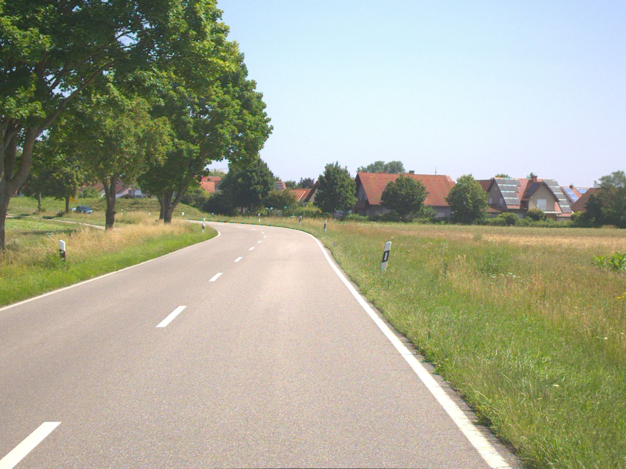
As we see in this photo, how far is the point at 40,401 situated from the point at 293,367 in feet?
10.1

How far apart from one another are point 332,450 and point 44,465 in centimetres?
185

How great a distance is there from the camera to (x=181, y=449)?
8692 millimetres

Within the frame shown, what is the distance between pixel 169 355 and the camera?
14310 mm

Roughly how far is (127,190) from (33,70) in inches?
1301

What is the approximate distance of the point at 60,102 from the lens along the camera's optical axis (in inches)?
1389

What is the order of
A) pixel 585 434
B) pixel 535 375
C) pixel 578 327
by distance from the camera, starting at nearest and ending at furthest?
pixel 585 434 → pixel 535 375 → pixel 578 327

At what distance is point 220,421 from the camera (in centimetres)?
983

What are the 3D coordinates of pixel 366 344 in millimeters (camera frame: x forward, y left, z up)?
(15680, -618, -1274)

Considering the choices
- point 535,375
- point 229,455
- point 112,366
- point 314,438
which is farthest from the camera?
point 112,366

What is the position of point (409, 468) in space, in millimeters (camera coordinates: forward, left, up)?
(8085, -583, -1404)

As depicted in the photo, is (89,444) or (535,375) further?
(535,375)

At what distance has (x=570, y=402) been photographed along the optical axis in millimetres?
9494

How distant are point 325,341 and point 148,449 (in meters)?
7.42

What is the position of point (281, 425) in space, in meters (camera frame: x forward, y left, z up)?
(9.68, 0.23, -1.37)

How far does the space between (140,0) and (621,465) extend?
28.7 metres

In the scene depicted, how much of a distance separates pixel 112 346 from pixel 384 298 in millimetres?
8446

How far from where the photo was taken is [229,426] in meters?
9.64

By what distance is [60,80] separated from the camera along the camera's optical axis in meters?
36.1

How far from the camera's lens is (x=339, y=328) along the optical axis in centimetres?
1777

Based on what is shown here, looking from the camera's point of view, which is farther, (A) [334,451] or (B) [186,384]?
(B) [186,384]

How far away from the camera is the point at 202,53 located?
119 ft

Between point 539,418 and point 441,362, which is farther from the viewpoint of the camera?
point 441,362
